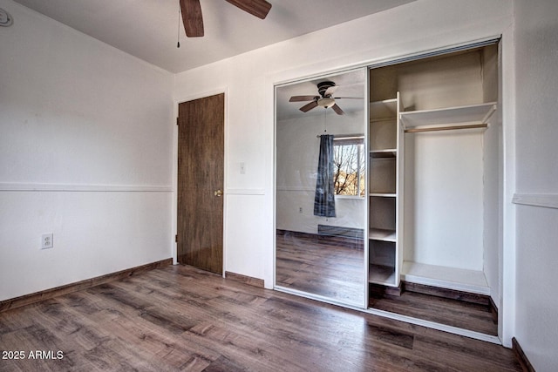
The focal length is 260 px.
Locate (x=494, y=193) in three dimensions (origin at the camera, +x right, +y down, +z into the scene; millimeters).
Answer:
(1732, 63, 2062)

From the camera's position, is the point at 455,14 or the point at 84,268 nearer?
the point at 455,14

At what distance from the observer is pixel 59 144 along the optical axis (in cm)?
233

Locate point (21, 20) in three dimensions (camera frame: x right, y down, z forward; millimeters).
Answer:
(-2091, -1344, 2086)

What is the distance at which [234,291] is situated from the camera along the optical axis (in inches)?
97.7

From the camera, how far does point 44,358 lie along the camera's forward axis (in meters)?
1.49

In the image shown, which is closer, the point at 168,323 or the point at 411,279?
the point at 168,323

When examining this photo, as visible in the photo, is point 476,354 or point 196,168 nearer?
point 476,354

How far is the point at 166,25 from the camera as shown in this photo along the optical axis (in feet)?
7.49

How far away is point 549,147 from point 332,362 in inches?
61.6

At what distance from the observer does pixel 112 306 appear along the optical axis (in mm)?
2131

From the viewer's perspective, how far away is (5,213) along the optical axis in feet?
6.63

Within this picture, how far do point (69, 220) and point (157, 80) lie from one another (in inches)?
73.0

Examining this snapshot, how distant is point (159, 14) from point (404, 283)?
3.26 meters

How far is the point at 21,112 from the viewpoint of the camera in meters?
2.10

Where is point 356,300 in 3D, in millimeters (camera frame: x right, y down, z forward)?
(655, 969, 2182)

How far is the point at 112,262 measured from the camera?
2725mm

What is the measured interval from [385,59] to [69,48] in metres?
2.83

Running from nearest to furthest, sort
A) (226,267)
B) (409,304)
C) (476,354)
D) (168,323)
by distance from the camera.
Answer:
(476,354)
(168,323)
(409,304)
(226,267)

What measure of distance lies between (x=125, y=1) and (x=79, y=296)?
2.52 m

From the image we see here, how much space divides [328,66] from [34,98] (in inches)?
99.4

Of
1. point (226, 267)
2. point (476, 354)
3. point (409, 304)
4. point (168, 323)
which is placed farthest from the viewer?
point (226, 267)

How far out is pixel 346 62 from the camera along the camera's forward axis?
2189 mm
